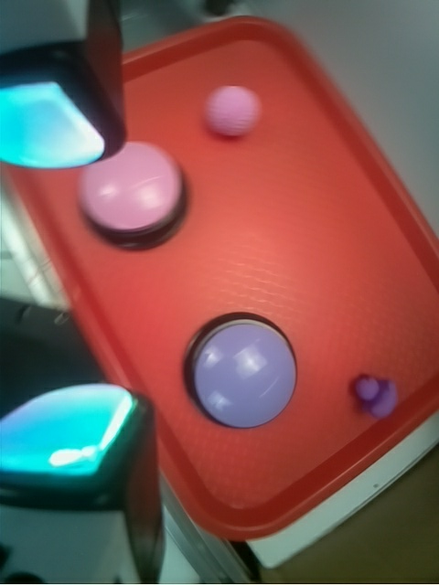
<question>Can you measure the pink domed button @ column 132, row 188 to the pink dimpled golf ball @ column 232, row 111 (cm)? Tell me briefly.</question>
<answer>Approximately 11.1 centimetres.</answer>
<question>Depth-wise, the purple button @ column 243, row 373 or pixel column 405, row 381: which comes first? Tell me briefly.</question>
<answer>The purple button @ column 243, row 373 is in front.</answer>
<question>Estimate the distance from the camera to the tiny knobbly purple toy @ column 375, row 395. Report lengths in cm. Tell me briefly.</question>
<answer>Roughly 23.4 centimetres.</answer>
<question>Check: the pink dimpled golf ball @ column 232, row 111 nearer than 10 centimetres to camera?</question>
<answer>No.</answer>
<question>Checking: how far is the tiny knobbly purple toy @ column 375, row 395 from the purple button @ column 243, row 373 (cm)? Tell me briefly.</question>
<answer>Around 11.4 centimetres, point to point.</answer>
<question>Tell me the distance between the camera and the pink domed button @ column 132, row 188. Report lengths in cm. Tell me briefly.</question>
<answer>I'd say 22.0 centimetres.</answer>
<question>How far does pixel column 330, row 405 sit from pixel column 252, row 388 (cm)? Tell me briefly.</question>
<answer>I'd say 8.6 centimetres.</answer>
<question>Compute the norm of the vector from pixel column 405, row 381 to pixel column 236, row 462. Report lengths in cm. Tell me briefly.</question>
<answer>About 16.5 centimetres, straight-line.</answer>
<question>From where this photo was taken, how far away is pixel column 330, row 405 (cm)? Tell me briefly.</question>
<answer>It's 24.9 centimetres away.</answer>
